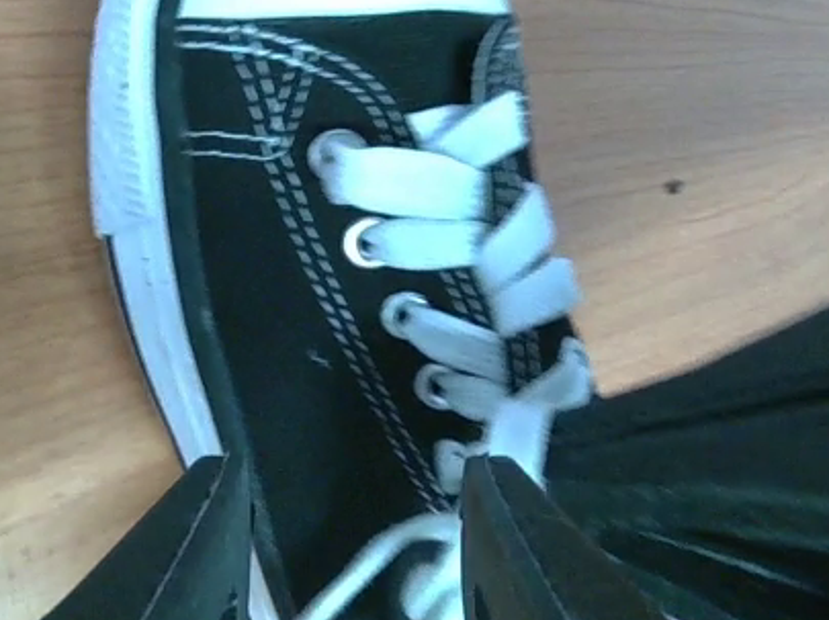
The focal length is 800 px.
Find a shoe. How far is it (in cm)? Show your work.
Location: (322, 213)
Edge pixels: (118, 287), (538, 187)
Apparent span = √((538 - 118)² + (287 - 187)²) = 432 px
Actual span ≈ 7.6 cm
Depth = focal length × actual span / apparent span = 800 × 7.6 / 432 = 14.1 cm
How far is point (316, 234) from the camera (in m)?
0.14
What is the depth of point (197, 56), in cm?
13.1
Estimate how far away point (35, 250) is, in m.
0.14
